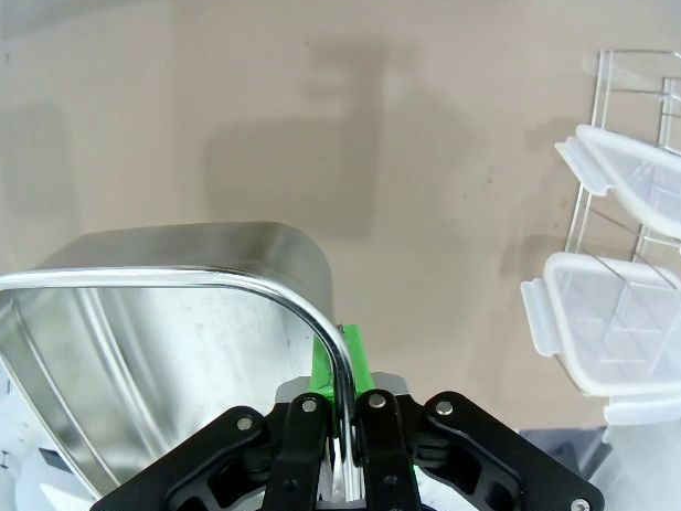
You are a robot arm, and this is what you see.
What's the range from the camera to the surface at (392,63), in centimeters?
30.2 cm
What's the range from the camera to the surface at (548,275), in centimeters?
30.0 cm
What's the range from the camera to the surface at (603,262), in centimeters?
33.2 cm
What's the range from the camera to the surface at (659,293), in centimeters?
30.9 cm
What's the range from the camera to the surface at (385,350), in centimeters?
40.5 cm
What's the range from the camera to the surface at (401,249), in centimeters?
36.3 cm
